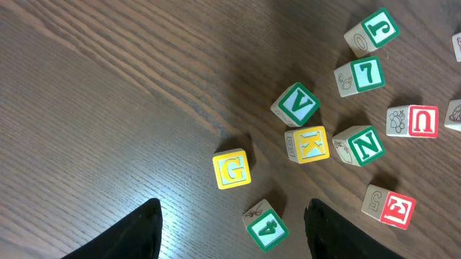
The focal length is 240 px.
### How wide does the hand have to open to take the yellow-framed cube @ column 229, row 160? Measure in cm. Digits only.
2.9

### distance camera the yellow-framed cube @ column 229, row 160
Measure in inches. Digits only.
8.2

